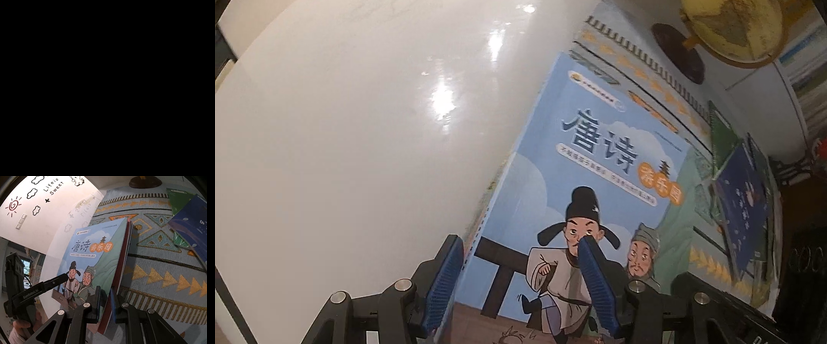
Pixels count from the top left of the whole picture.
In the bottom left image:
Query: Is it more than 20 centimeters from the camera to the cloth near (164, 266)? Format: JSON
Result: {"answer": false}
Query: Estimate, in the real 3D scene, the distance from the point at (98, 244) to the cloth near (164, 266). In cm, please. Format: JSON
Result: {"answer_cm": 12.7}
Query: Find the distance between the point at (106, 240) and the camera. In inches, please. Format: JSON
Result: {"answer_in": 6.2}
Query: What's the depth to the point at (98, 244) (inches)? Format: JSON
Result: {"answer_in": 6.5}
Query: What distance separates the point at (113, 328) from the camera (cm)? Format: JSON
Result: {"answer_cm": 11.5}
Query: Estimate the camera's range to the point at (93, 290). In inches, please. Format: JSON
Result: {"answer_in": 5.4}
